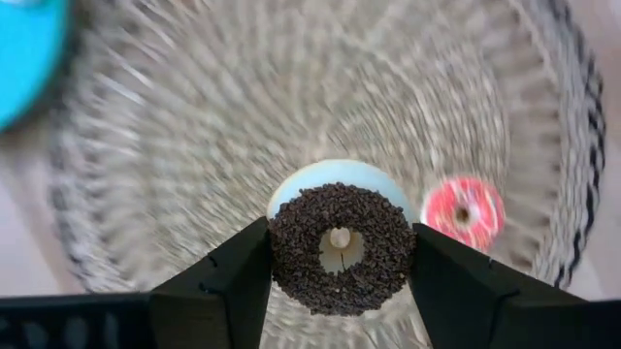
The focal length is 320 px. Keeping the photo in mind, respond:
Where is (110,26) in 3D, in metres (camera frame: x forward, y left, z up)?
(0.218, 0.142, 0.105)

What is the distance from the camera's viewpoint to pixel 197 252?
0.217 metres

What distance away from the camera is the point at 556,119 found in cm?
20.0

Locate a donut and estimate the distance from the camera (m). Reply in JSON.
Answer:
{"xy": [340, 207], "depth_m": 0.087}

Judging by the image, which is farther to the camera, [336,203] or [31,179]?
[31,179]

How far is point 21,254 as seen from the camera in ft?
0.751

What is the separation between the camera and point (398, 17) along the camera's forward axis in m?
0.206

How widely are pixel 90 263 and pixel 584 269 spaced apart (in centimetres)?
33.8

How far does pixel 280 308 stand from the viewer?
21.3cm

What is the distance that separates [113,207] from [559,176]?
0.302 metres

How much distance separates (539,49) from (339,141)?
14.1cm

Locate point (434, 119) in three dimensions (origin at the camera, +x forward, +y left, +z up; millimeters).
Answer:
(205, -79, 37)

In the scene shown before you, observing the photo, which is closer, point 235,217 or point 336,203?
point 336,203

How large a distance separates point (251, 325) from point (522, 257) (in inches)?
7.73

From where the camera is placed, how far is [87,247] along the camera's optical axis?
22.3 centimetres

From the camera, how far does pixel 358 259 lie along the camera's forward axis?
9.3cm

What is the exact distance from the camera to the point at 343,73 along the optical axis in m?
0.208
